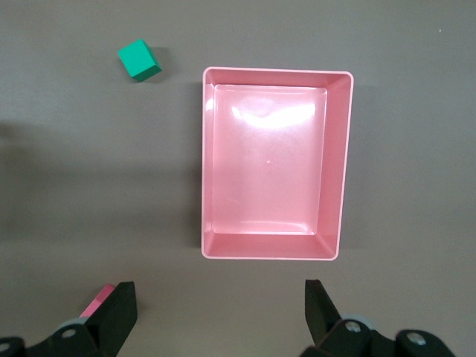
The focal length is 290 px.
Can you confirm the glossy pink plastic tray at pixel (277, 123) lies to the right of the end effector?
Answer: yep
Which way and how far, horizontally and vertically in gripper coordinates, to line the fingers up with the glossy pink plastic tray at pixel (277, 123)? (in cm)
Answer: right: 8.8 cm, up: 12.3 cm
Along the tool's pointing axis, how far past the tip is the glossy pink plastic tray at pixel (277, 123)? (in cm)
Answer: 41.5 cm
